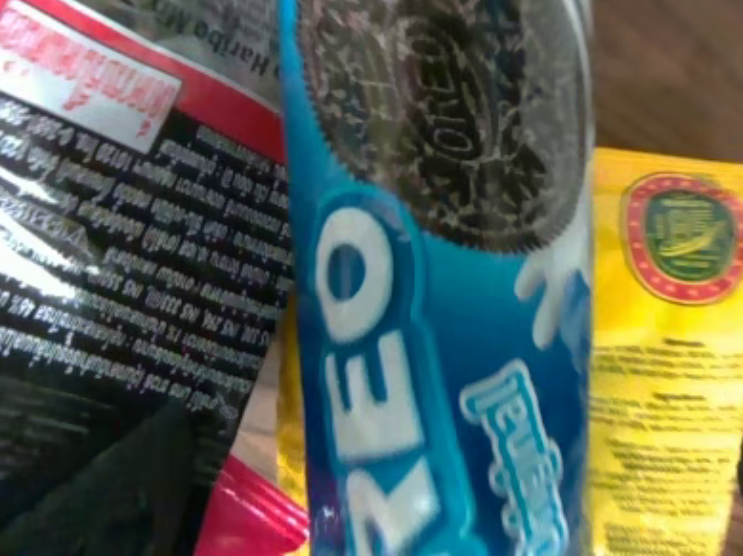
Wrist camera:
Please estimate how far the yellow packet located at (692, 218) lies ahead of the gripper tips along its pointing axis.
The yellow packet located at (692, 218): 40 mm.
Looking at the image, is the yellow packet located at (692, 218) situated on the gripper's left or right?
My answer: right.
